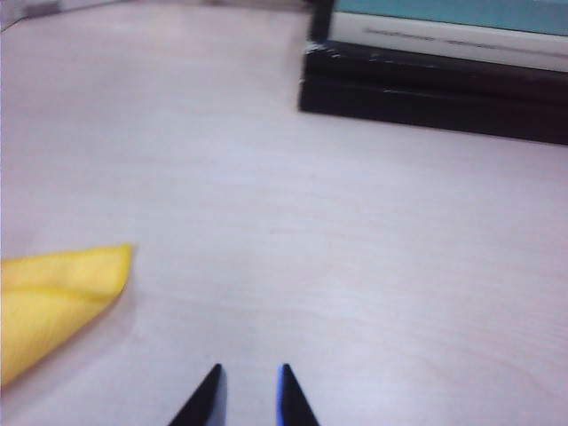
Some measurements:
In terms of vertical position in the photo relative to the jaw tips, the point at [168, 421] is further down.
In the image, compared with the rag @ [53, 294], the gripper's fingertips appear lower.
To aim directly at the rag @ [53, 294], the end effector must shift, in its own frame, down.
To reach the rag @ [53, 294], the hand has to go left.
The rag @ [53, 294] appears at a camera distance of 7.5in.
